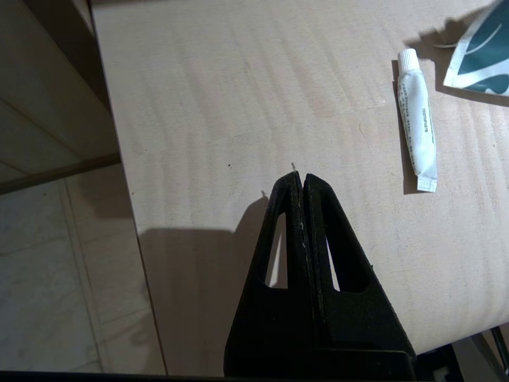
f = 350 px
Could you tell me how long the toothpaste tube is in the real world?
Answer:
It's 0.075 metres long.
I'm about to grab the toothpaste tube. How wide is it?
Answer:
0.013 metres, roughly.
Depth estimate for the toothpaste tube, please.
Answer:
About 0.170 metres.
